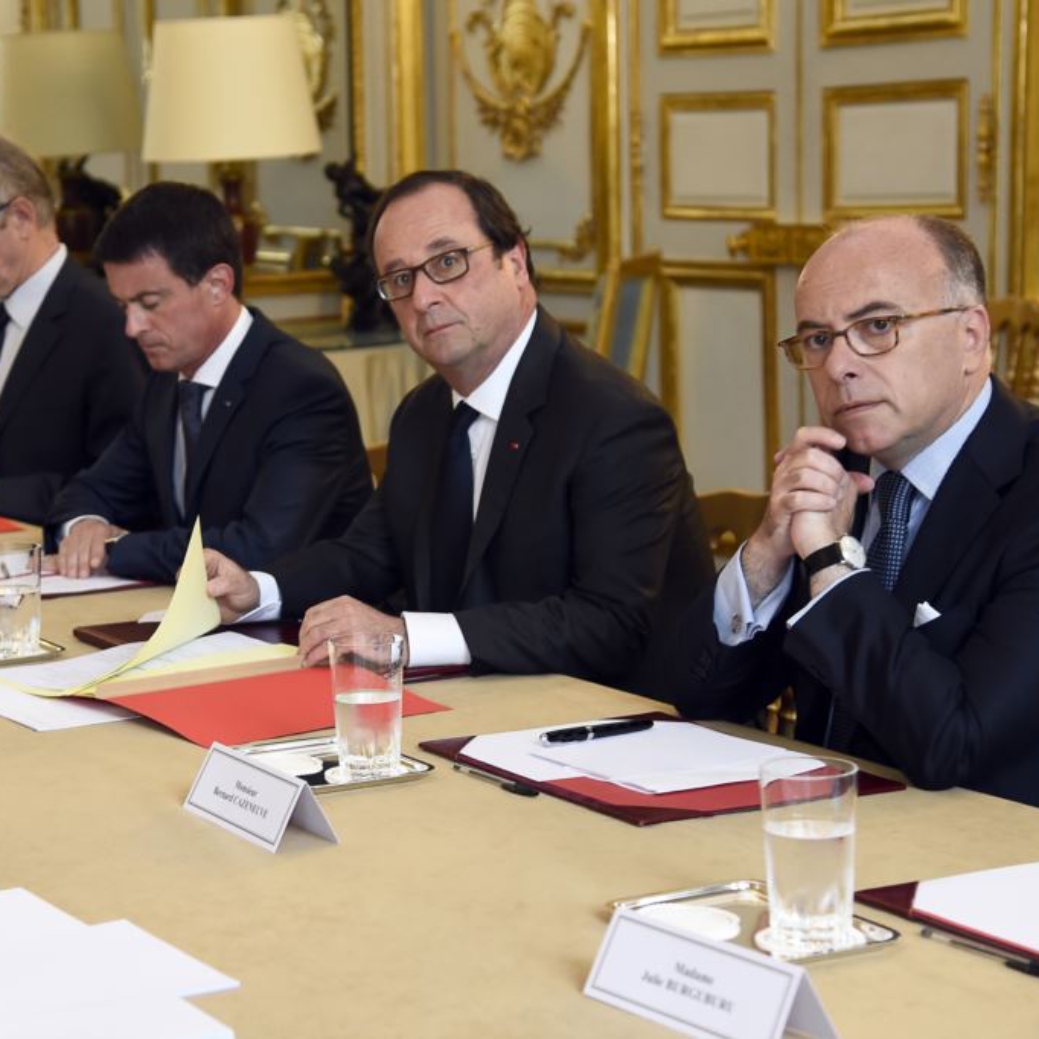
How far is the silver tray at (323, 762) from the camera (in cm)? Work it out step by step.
Endpoints: (234, 748), (432, 769)
True size ≈ 19.4 cm
Apparent size = √((432 − 234)² + (769 − 748)²) = 199 px
Focal length ≈ 2090 px
Depth = focal length × true size / apparent size = 2090 × 19.4 / 199 = 203.7 cm
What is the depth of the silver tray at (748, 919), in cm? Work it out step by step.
Endpoints: (612, 903), (898, 938)
True size ≈ 21.7 cm
Apparent size = √((898 − 612)² + (938 − 903)²) = 288 px
Depth = focal length × true size / apparent size = 2090 × 21.7 / 288 = 157.5 cm
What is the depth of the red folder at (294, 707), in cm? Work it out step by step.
Endpoints: (105, 700), (444, 709)
True size ≈ 36.7 cm
Apparent size = √((444 − 105)² + (709 − 700)²) = 339 px
Depth = focal length × true size / apparent size = 2090 × 36.7 / 339 = 226.3 cm
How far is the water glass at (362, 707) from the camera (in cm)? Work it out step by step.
Endpoints: (365, 633), (365, 780)
True size ≈ 14.0 cm
Apparent size = 780 − 633 = 147 px
Depth = focal length × true size / apparent size = 2090 × 14.0 / 147 = 199.0 cm
